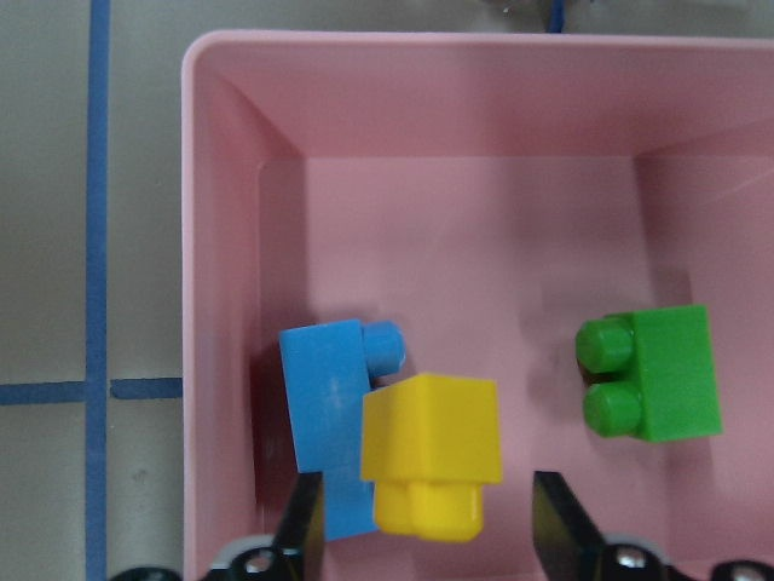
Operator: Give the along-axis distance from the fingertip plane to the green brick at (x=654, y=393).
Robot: Looks like 11 cm.
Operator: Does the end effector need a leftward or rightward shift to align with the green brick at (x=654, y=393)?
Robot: From what I can see, right.
